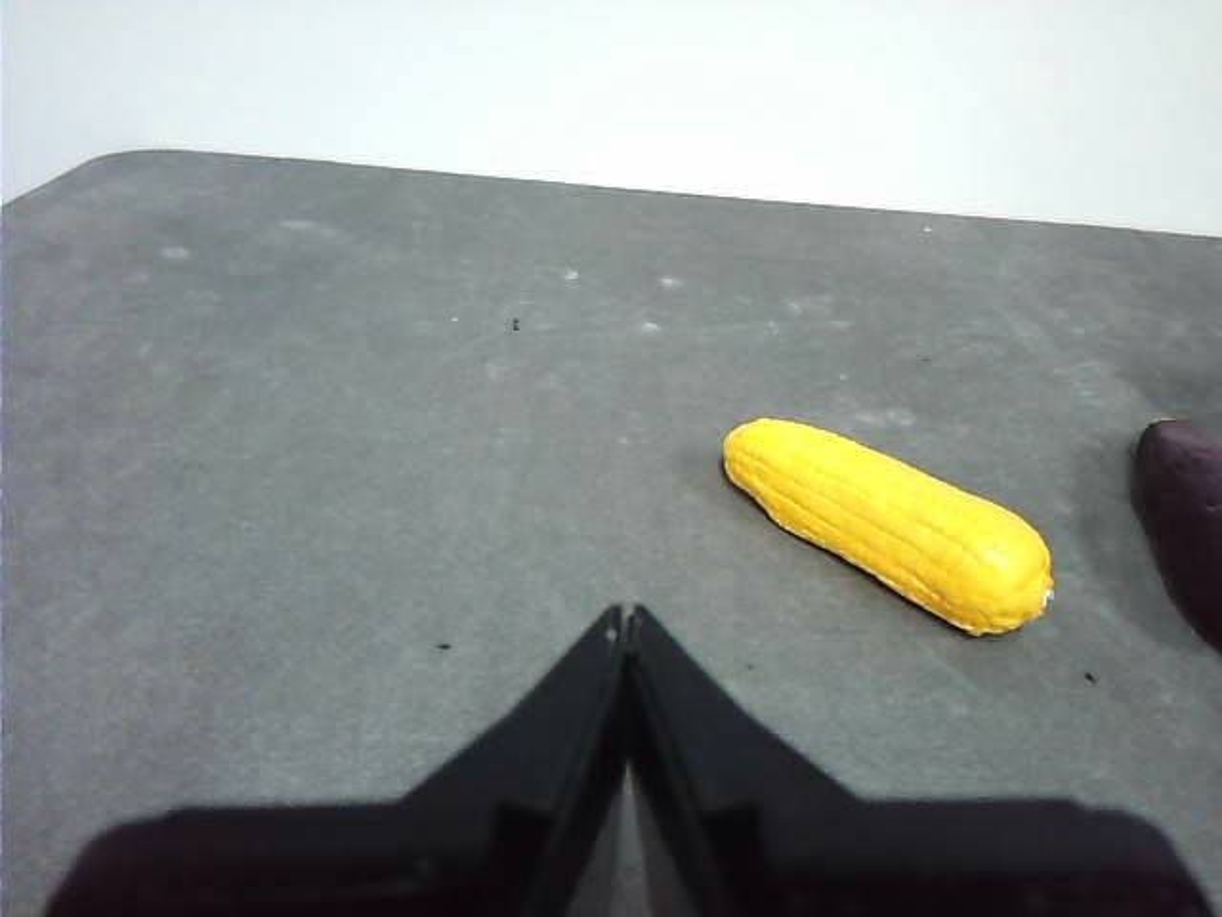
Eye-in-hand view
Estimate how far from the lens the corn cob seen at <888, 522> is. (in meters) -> around 0.31 m
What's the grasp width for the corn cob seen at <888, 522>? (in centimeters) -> around 4 cm
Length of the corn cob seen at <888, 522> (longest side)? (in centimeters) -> around 13 cm
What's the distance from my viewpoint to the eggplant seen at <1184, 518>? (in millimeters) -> around 345 mm
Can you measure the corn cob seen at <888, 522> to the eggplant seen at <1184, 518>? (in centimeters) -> around 13 cm
